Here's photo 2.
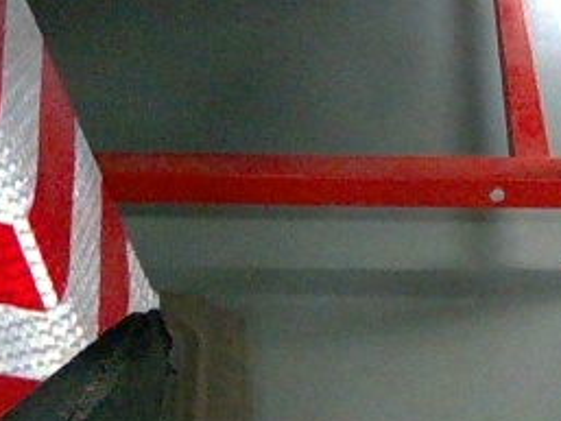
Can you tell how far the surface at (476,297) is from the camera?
94.4 cm
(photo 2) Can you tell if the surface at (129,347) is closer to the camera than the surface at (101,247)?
yes
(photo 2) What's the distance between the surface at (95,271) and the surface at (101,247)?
2.7 cm
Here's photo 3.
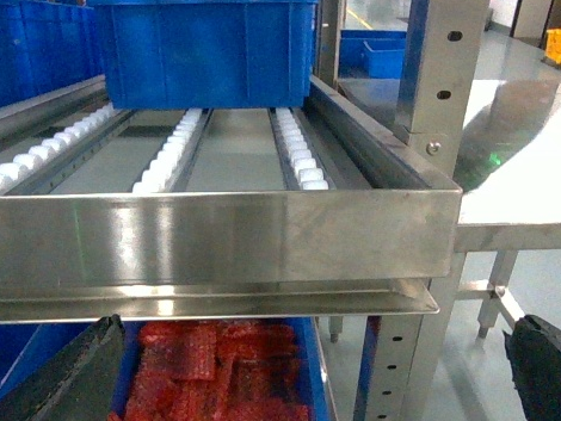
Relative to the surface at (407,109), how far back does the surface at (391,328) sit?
13.1 cm
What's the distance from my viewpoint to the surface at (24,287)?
32.7 cm
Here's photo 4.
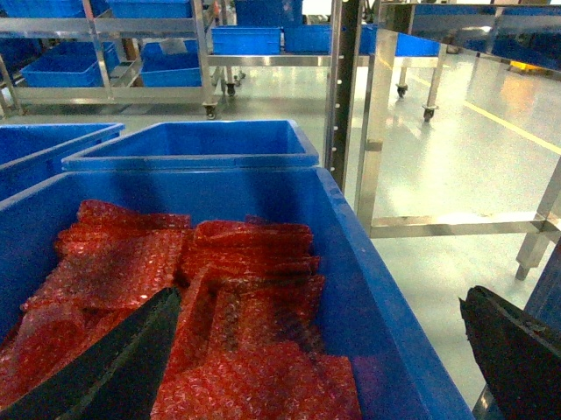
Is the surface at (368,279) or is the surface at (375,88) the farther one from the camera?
the surface at (375,88)
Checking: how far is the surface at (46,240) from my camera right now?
39.3 cm
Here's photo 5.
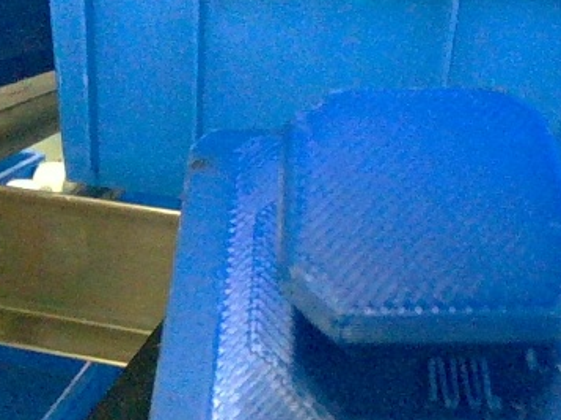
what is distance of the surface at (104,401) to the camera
7.7 cm
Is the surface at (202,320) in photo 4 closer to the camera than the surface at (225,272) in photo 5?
no
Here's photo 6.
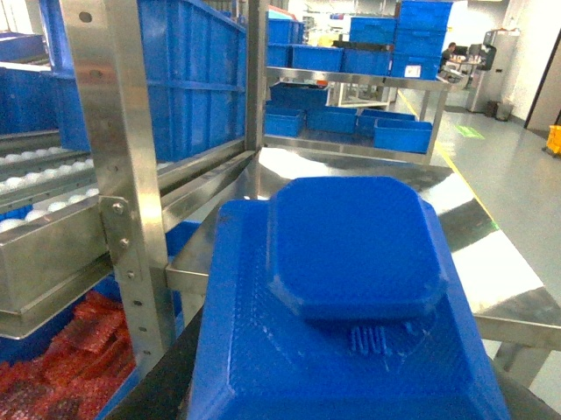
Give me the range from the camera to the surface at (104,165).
39.4 cm
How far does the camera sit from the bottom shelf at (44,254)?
35.3 cm
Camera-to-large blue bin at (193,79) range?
75.9 cm
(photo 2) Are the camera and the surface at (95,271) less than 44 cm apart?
no
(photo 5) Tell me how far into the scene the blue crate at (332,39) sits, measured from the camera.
32.3 cm
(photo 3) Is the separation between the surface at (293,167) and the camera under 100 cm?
yes
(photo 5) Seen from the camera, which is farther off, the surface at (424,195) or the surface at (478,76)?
the surface at (478,76)
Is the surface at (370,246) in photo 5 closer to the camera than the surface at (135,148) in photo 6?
yes
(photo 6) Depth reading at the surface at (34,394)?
68.7 cm
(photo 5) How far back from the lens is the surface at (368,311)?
6.2 cm
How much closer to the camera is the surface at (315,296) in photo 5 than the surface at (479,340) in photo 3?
138.9 cm
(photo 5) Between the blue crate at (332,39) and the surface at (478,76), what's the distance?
7.8 cm
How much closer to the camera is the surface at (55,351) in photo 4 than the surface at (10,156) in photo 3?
28.8 cm
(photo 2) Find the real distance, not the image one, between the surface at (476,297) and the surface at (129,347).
88.3 cm
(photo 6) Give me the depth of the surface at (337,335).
6.2 cm
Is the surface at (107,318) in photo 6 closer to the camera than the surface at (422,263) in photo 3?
no
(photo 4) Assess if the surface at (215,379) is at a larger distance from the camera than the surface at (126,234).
no
